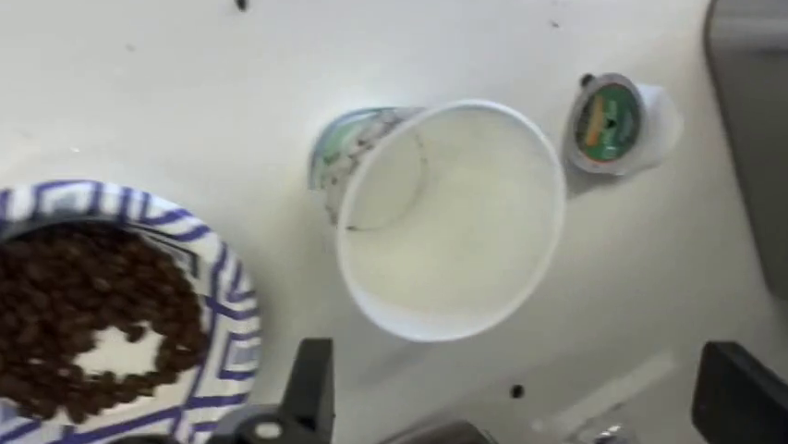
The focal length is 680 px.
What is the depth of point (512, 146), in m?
0.27
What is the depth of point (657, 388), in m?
0.46
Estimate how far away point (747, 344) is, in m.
0.48
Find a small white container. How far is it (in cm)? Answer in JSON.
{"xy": [658, 128], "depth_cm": 33.9}
